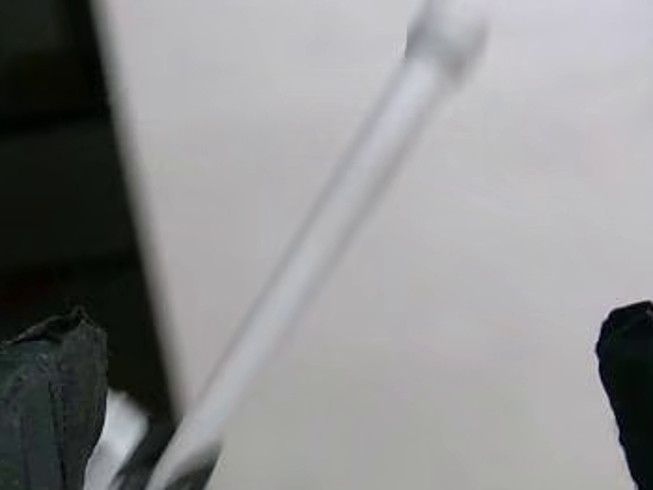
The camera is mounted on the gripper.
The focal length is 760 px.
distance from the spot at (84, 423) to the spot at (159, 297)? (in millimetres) 863
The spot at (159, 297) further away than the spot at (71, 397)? yes
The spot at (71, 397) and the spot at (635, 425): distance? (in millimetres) 69
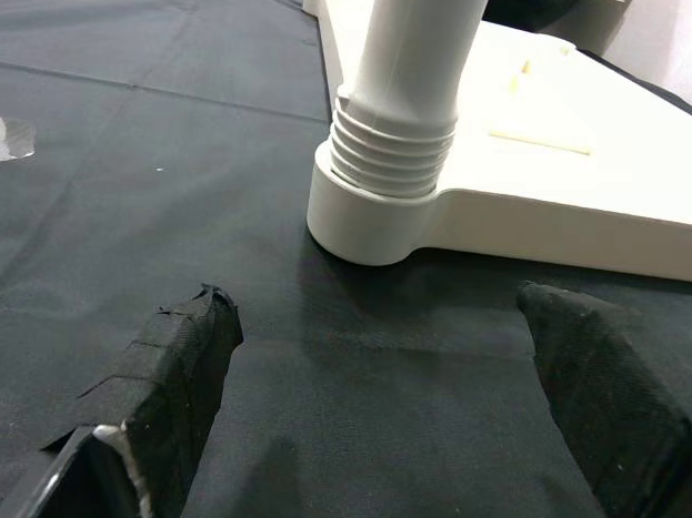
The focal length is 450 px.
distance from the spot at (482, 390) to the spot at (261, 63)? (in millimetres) 313
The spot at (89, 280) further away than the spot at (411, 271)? no
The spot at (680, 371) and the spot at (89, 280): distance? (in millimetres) 162
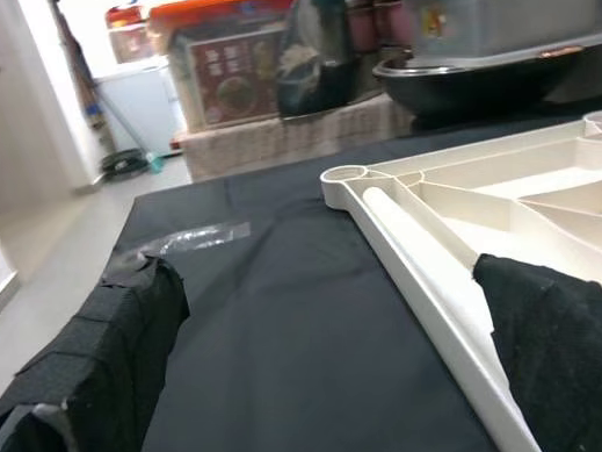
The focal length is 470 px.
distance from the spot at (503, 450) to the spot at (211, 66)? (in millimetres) 980
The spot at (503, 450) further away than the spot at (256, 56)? no
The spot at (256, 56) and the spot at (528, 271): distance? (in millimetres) 1030
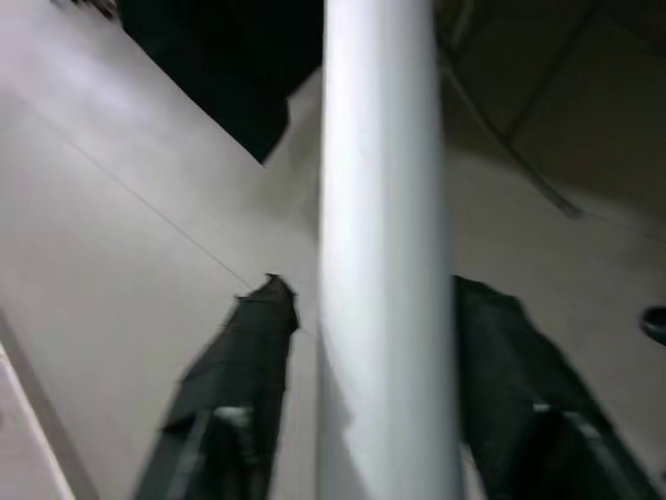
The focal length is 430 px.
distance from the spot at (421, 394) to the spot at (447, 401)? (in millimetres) 5
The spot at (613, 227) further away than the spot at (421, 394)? yes
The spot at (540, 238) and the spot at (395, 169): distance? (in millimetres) 919
